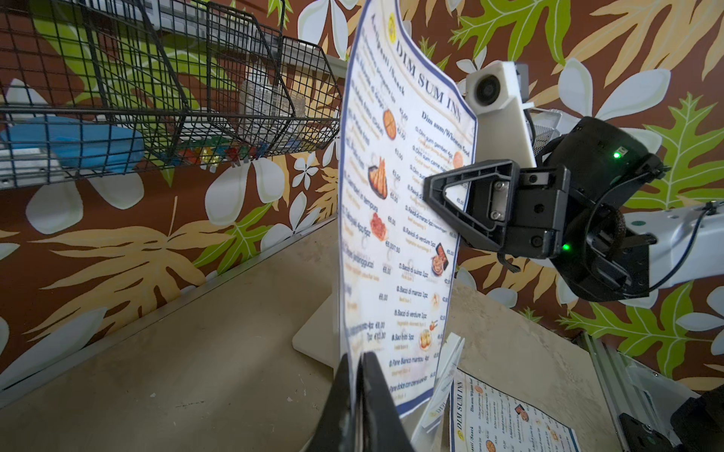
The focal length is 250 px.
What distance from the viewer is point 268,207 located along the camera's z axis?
56.7 cm

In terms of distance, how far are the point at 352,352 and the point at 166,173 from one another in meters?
0.399

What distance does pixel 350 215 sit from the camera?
0.336 feet

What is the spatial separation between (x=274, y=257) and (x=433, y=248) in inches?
18.75

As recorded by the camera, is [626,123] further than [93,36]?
Yes

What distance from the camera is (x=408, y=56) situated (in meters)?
0.140

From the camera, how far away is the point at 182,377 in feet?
1.101

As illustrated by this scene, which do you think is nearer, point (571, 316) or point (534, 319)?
point (571, 316)

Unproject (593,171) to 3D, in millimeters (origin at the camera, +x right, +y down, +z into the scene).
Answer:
(205, -42, 222)

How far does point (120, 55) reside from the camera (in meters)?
0.261

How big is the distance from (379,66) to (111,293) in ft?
1.523

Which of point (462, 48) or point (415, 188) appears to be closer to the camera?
point (415, 188)

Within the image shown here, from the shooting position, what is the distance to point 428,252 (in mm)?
167

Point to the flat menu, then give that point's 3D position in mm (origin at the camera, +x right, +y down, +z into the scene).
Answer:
(510, 418), at (240, 293, 406)

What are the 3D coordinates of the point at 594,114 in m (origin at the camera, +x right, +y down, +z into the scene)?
(0.469, -0.205, 0.507)

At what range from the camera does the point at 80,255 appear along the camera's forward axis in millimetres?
310

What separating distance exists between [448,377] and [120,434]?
35.5cm

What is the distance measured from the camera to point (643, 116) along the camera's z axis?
0.475 meters
